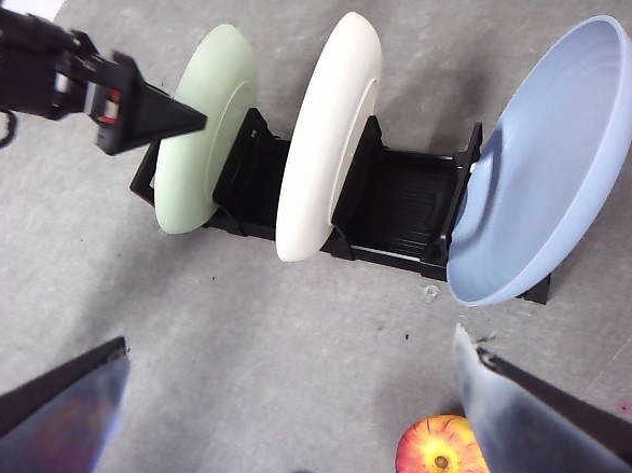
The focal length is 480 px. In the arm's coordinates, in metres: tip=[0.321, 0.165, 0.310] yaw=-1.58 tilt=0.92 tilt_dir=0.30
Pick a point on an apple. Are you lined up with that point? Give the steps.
Apple: at (443, 467)
Where the gripper would land if lowered vertically: (420, 448)
Gap right in the image ≈ 0.013 m
Gap up in the image ≈ -0.011 m
Image right, in the arm's axes = (cos(yaw), sin(yaw)) = (cos(-1.58), sin(-1.58)) = (-0.009, -1.000)
Image up, in the arm's axes = (-sin(yaw), cos(yaw)) = (1.000, -0.009)
Move = gap right × image right + gap up × image up = 0.013 × (-0.009, -1.000) + (-0.011) × (1.000, -0.009) = (-0.011, -0.013) m
Target = tip + move = (0.321, 0.165) + (-0.011, -0.013) = (0.310, 0.152) m
Distance to move = √((-0.011)² + (-0.013)²) = 0.017 m
Lined up (within 0.02 m)? 0.017 < 0.02, so yes
